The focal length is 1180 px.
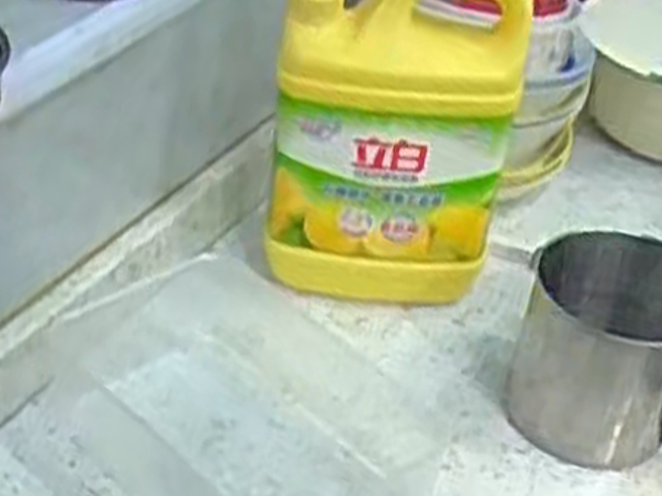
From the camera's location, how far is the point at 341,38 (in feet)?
2.305

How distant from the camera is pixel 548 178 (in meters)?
0.924

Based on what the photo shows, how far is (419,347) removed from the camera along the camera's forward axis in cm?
77.8

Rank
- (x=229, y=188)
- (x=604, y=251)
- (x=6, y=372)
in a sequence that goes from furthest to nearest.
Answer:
(x=229, y=188)
(x=604, y=251)
(x=6, y=372)

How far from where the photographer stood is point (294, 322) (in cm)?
77.9

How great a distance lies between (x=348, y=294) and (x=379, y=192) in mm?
89

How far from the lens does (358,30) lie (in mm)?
702

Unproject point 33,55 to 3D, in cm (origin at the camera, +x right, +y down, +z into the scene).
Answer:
(-16.3, -10.6, 64.4)

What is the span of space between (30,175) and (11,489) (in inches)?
6.89

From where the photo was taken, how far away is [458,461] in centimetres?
69.9

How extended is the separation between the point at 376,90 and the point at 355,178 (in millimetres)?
57

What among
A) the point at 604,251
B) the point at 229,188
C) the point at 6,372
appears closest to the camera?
the point at 6,372

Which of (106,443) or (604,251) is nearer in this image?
(106,443)

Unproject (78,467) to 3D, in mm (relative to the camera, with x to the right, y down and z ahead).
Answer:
(-143, 124, 655)

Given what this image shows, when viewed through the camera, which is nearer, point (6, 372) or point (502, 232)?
point (6, 372)

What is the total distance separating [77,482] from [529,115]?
1.396 feet

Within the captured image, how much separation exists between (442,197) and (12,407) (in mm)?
293

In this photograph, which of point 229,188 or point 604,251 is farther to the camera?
point 229,188

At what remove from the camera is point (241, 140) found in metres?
0.839

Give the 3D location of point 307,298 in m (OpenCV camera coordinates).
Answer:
(-0.016, 0.034, 0.803)

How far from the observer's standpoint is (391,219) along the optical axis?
2.477 feet

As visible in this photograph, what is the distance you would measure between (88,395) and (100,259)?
92 millimetres

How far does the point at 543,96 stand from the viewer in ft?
2.820
